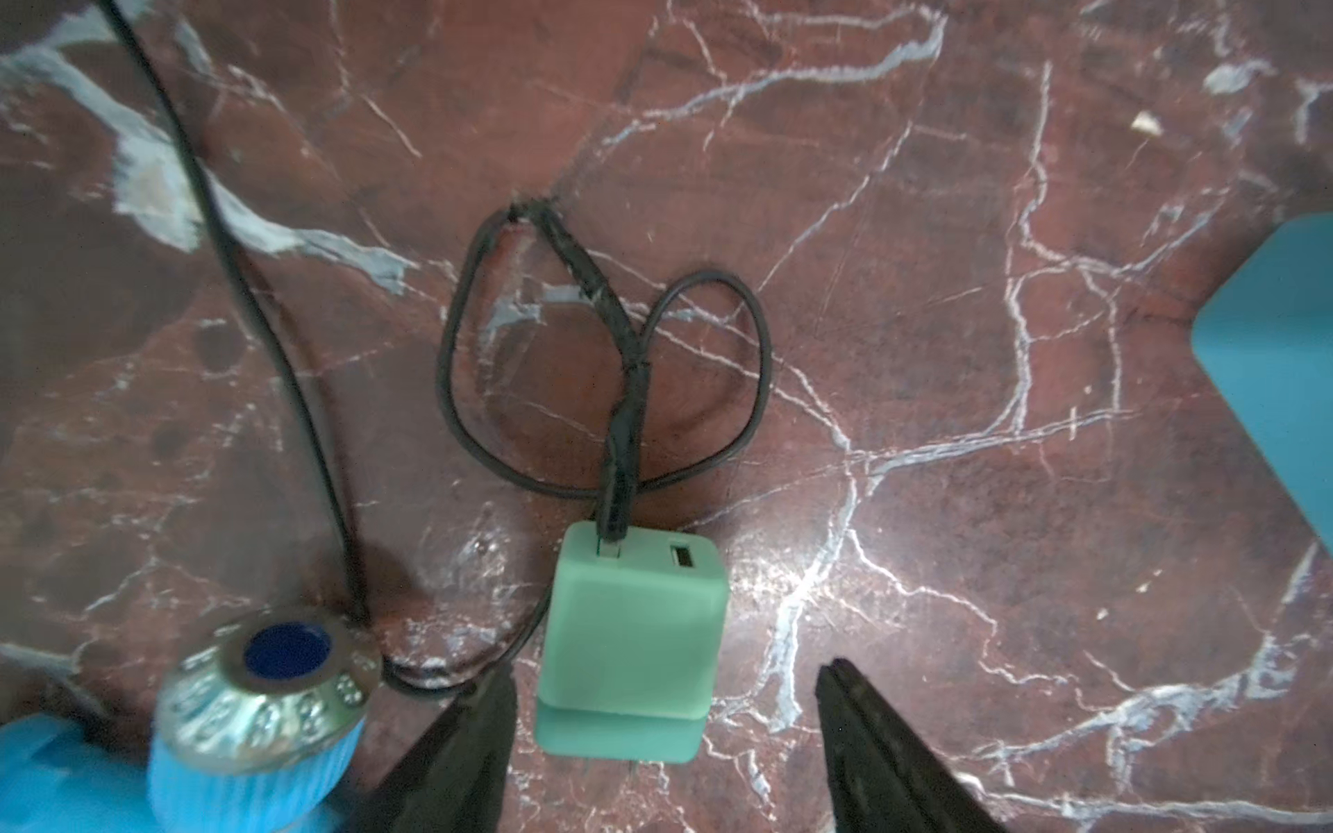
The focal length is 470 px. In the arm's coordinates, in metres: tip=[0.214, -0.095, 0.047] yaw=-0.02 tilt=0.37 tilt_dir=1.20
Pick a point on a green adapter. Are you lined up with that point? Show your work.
Green adapter: pixel (627, 681)
Going straight down, the gripper lands at: (659, 645)
Offset right in the picture: about -0.008 m
Offset up in the picture: about -0.007 m
Picture right, in the arm's axes = (cos(yaw), sin(yaw)) = (cos(-0.02), sin(-0.02)) = (1.000, -0.020)
Picture up, in the arm's axes = (-sin(yaw), cos(yaw)) = (0.020, 1.000)
Move = offset right * picture right + offset up * picture up = -0.008 * (1.000, -0.020) + (-0.007) * (0.020, 1.000) = (-0.008, -0.007) m
New position = tip + move = (0.214, -0.095) + (-0.008, -0.007) = (0.206, -0.102) m
Length of the move = sqrt((-0.008)^2 + (-0.007)^2) = 0.011 m
Lined up (within 0.02 m)? 0.011 < 0.02, so yes
